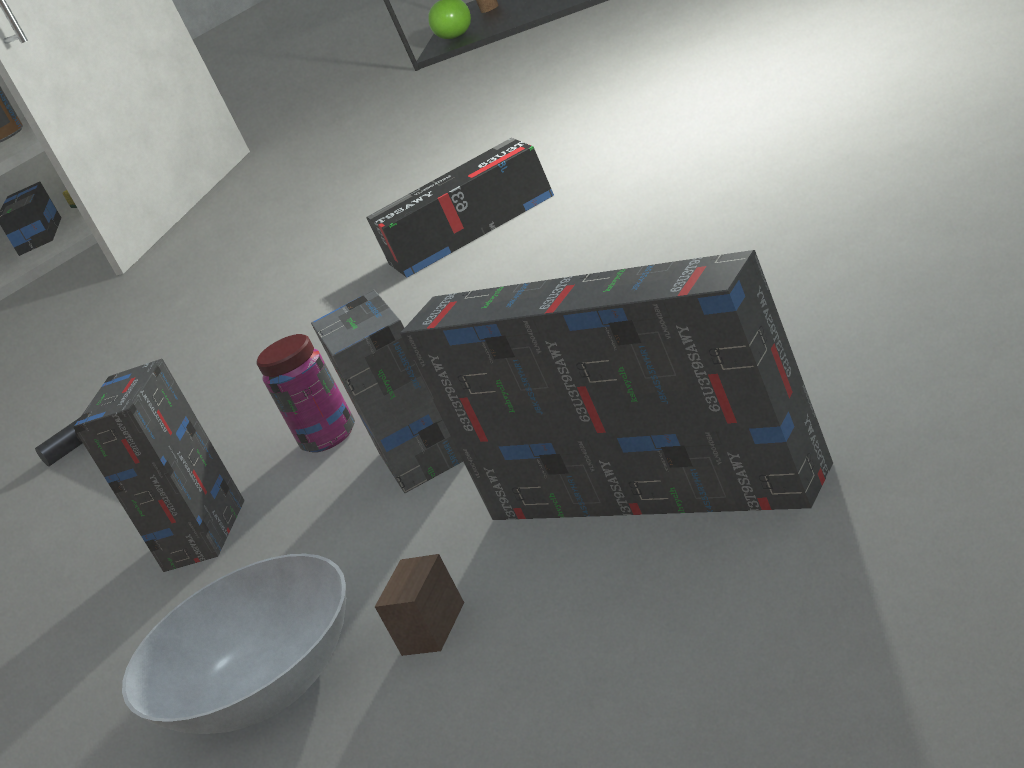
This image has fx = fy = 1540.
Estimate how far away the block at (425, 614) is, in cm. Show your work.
Actual size ~ 7.3 cm
Opposite edges: (398, 563), (442, 647)
Size in the image = sqrt((442 - 398)**2 + (647 - 563)**2) = 95 px
Distance = focal length * actual size / size in the image = 1540 * 7.3 / 95 = 118.3 cm
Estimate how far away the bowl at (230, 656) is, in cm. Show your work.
Actual size ~ 18.2 cm
Opposite edges: (140, 716), (344, 581)
Size in the image = sqrt((344 - 140)**2 + (716 - 581)**2) = 245 px
Distance = focal length * actual size / size in the image = 1540 * 18.2 / 245 = 114.4 cm
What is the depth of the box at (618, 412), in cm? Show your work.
Actual size ~ 19.6 cm
Opposite edges: (598, 272), (633, 514)
Size in the image = sqrt((633 - 598)**2 + (514 - 272)**2) = 245 px
Distance = focal length * actual size / size in the image = 1540 * 19.6 / 245 = 123.2 cm
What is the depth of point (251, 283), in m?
2.054
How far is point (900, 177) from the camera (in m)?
1.531
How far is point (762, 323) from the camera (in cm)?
107.2
